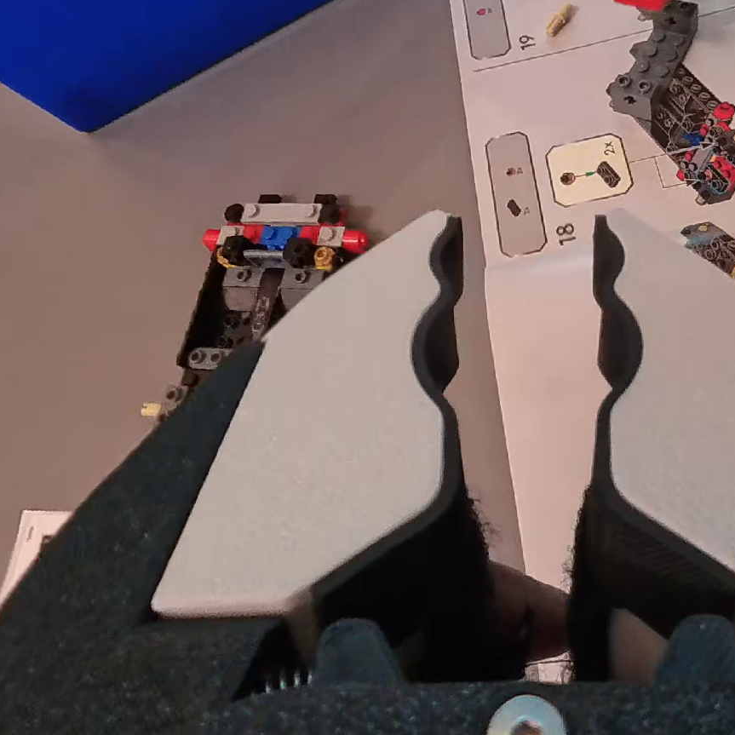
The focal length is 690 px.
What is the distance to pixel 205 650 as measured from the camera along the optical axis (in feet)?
0.228

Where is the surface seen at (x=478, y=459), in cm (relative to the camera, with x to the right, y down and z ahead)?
(3.9, 2.8, 22.4)

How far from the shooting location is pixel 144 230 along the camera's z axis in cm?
31.0

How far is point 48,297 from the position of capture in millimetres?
317

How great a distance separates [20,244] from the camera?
0.334 meters

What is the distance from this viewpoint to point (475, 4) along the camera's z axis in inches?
11.09

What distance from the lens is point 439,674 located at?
207 millimetres

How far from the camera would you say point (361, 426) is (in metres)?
0.086

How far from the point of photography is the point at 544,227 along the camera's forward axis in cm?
23.6

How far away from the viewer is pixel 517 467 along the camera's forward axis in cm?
21.4
